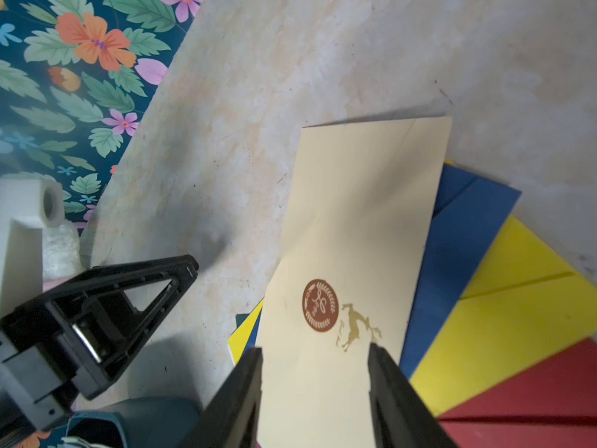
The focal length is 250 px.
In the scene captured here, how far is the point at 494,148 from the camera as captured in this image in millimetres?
115

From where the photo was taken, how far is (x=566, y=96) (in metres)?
0.100

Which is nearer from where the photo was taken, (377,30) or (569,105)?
(569,105)

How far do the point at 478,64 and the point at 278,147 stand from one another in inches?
5.53

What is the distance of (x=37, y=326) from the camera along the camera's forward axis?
14.0 cm

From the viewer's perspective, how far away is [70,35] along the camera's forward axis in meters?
0.347

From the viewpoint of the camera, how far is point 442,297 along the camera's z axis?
124 mm

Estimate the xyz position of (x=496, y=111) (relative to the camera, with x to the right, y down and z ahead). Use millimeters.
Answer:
(94, -50, 116)

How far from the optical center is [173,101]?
36.2 centimetres

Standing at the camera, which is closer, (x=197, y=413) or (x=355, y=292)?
(x=355, y=292)

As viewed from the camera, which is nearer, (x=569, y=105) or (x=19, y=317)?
(x=569, y=105)

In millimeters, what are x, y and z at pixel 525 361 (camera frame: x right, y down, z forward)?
(95, 54, 103)

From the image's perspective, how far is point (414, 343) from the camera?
0.427ft

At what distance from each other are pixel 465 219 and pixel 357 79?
0.354ft

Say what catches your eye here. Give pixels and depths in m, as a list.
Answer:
- red envelope (558, 387): 0.096 m
- yellow envelope (511, 302): 0.107 m
- navy envelope (458, 218): 0.122 m

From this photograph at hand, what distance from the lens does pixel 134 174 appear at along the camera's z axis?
1.465 feet

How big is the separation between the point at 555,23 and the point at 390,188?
95 millimetres

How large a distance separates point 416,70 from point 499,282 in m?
0.114
